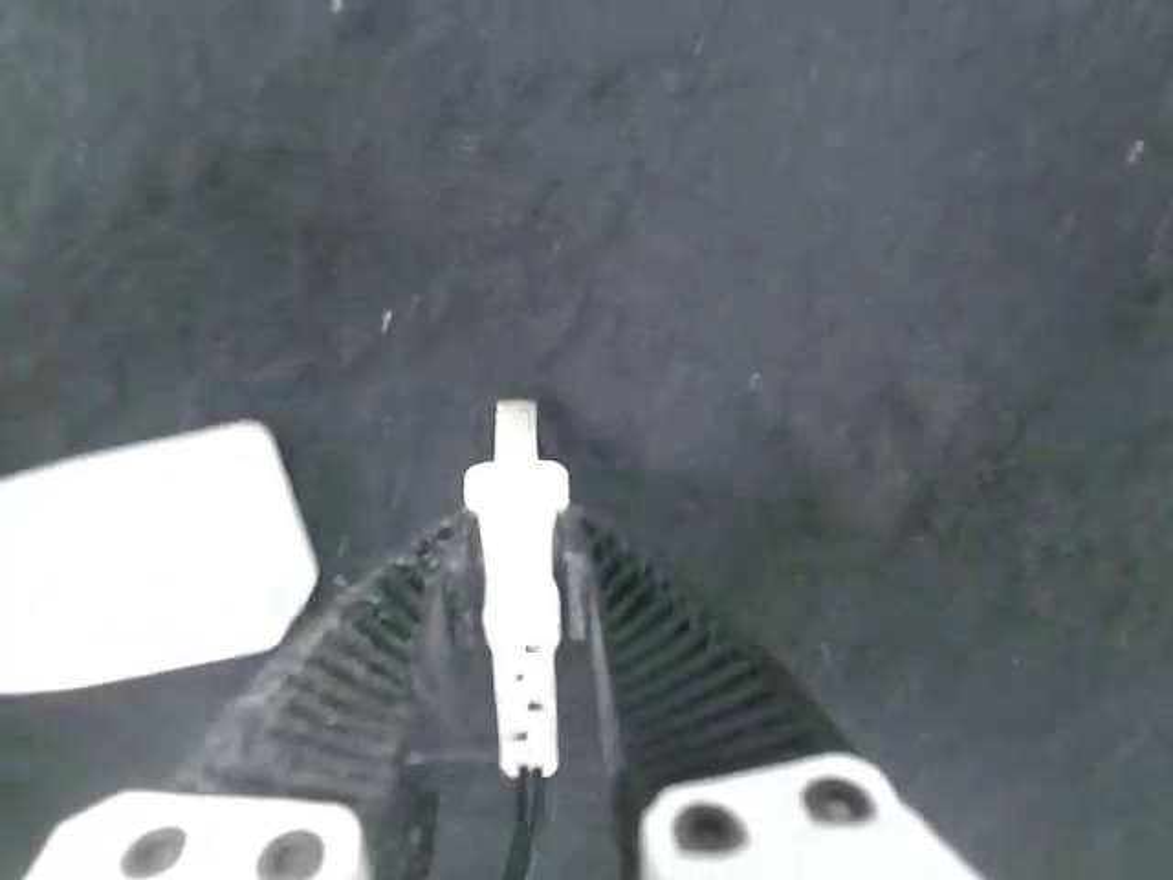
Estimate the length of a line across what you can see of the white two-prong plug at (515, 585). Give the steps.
Real span ≈ 5.6 cm
Endpoints: (515, 402), (515, 772)
Span in pixels = 772 − 402 = 370 px
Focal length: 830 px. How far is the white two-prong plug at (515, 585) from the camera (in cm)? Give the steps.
Distance = focal length × real span ÷ span in pixels = 830 × 5.6 ÷ 370 = 12.6 cm
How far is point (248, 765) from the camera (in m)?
0.081
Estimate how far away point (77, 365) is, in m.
0.126
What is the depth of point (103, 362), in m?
0.126
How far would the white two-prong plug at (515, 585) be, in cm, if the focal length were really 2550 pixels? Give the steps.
Distance = focal length × real span ÷ span in pixels = 2550 × 5.6 ÷ 370 = 38.6 cm
